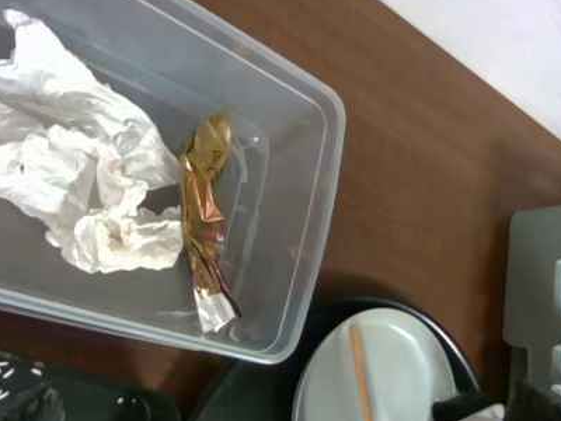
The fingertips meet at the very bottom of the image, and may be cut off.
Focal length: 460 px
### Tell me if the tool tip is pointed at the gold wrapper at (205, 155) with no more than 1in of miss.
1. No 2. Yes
1

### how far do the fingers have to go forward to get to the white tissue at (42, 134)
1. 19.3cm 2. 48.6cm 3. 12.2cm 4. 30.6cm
1

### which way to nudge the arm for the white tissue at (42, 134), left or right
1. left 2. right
1

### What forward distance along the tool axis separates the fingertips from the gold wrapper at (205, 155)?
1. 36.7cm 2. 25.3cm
2

